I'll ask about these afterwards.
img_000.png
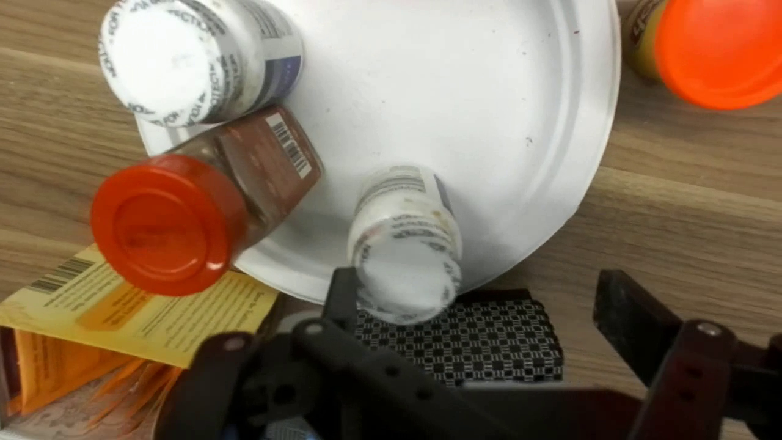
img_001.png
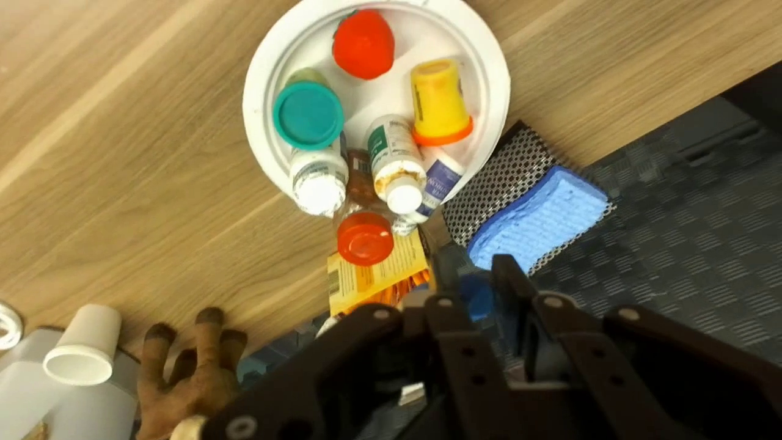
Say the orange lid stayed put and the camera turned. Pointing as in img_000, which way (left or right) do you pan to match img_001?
left
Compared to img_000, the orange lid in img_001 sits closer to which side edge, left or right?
right
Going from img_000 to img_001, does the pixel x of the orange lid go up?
yes
